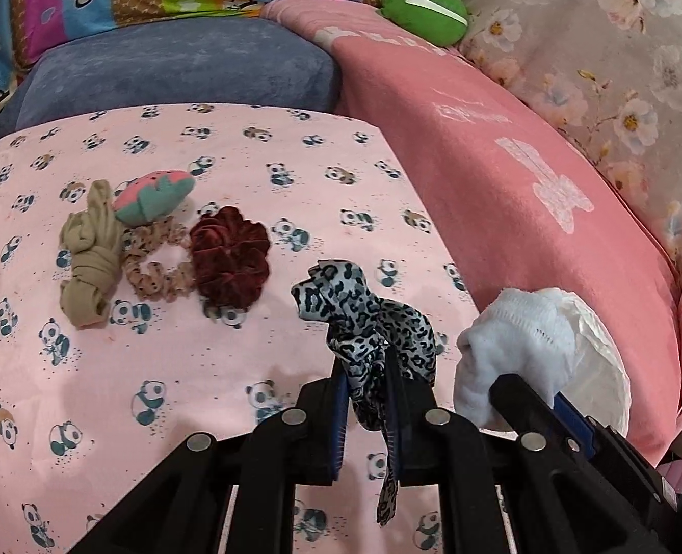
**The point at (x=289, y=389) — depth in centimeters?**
20.7

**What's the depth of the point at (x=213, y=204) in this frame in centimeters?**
27.0

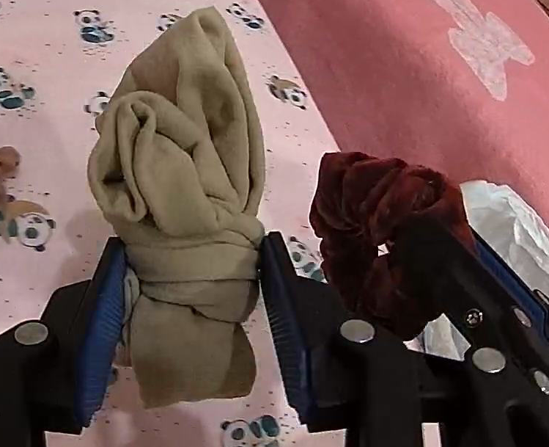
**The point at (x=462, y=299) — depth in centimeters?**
11.9

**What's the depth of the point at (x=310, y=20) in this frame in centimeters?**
51.5

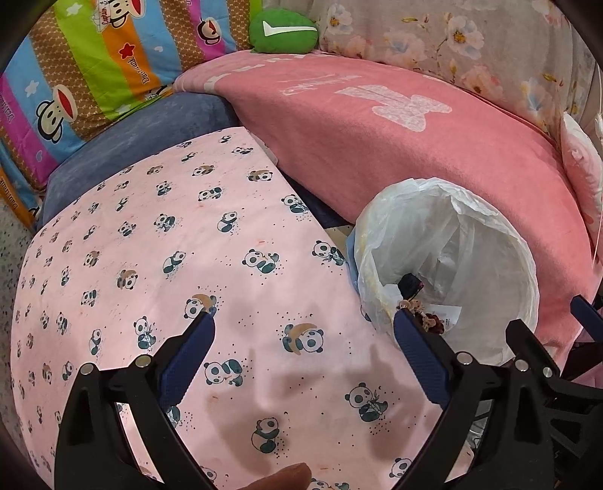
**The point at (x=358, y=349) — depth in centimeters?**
18.0

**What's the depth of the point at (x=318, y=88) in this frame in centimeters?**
44.6

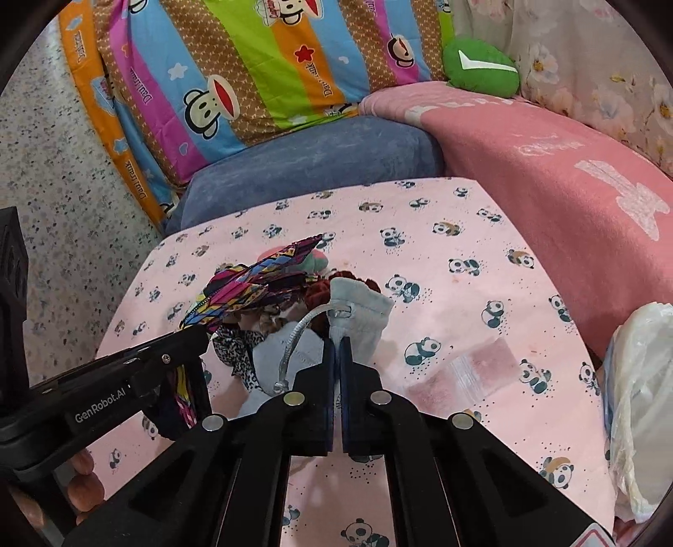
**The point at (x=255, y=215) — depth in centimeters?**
43.5

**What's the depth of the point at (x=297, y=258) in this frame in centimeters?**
19.5

